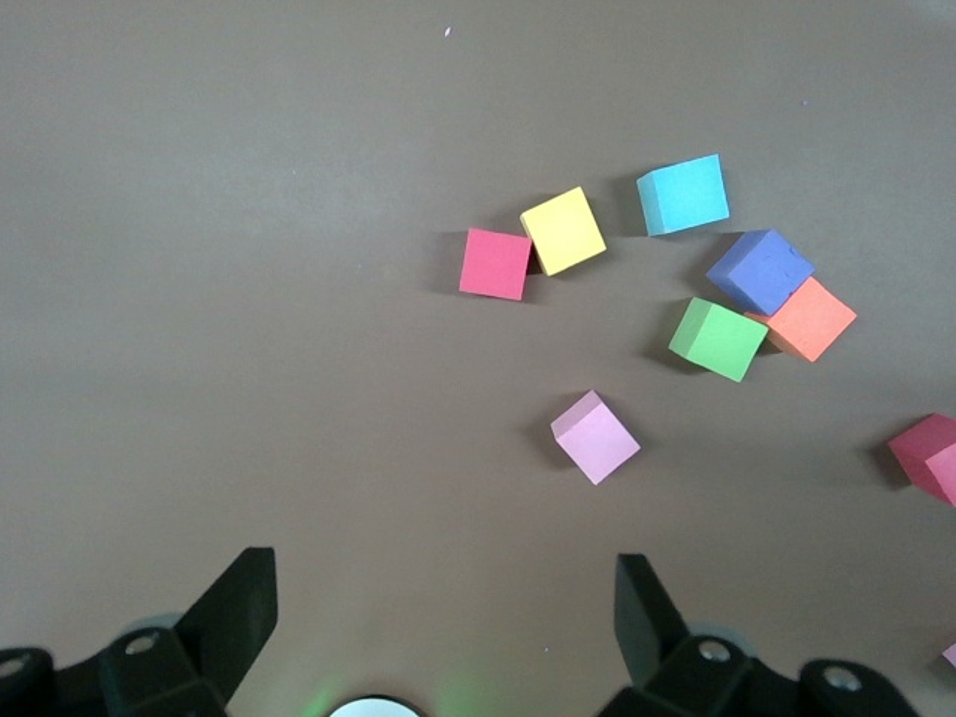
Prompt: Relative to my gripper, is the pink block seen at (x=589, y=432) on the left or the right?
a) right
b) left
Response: a

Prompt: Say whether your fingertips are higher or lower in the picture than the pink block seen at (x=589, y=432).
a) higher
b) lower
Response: b

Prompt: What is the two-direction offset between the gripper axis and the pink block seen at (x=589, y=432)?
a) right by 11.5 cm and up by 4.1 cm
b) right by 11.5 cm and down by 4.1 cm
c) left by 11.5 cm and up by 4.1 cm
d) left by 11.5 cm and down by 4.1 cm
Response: b

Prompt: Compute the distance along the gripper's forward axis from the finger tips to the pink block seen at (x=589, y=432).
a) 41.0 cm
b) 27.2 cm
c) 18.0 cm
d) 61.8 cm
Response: a

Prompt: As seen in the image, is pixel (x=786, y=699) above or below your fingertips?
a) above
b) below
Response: b

